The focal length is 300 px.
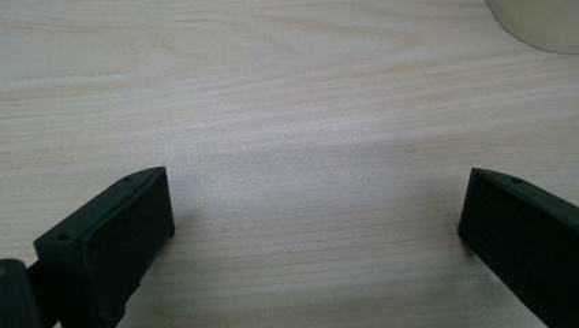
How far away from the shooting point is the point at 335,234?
9.9cm

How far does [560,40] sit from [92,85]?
0.21 meters

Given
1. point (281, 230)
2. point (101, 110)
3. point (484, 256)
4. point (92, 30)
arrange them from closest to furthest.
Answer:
point (484, 256) < point (281, 230) < point (101, 110) < point (92, 30)

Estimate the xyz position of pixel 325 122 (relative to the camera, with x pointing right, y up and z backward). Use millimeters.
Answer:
(14, 17, -118)

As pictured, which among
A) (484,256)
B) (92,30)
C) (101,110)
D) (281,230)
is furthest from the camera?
(92,30)

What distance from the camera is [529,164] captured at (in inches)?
4.31

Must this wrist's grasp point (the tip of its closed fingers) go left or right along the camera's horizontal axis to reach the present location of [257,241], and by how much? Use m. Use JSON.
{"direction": "left", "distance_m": 0.020}

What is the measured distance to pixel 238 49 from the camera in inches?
5.32

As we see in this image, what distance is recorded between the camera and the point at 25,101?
0.12m

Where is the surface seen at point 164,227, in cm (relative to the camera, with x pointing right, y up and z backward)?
(-3.5, -1.8, -8.3)

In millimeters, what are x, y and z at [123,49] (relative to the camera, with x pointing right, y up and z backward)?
(-76, 52, -135)

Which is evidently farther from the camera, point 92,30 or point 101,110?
point 92,30

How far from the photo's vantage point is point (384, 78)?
128mm

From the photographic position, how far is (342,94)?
124 mm

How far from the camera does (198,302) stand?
90mm

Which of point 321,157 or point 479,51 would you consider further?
point 479,51

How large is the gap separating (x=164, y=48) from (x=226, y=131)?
0.06m

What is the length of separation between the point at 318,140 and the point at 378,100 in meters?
0.03

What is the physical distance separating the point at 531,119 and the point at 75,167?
17.8 centimetres

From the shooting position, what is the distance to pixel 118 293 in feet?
0.20

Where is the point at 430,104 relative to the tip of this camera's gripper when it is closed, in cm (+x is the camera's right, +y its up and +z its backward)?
(4.9, 3.2, -0.8)

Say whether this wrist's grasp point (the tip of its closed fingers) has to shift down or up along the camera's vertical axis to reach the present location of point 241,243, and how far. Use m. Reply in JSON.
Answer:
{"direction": "down", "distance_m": 0.019}

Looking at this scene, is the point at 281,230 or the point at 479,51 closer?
the point at 281,230

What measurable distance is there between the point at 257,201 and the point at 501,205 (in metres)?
0.07

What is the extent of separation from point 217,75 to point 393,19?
0.295 ft

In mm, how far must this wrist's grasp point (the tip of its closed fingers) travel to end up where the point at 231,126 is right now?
39

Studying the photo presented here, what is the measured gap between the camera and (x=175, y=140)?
114mm
